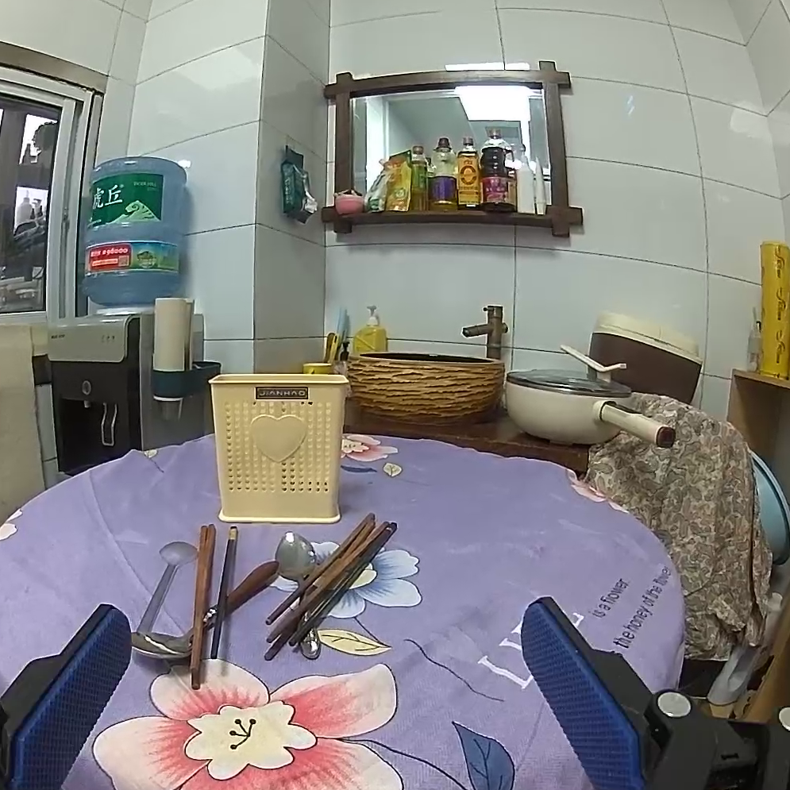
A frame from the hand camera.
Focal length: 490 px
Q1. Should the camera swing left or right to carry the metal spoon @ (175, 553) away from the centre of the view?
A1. Right.

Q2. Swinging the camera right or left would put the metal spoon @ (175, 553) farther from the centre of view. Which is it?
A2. Right.

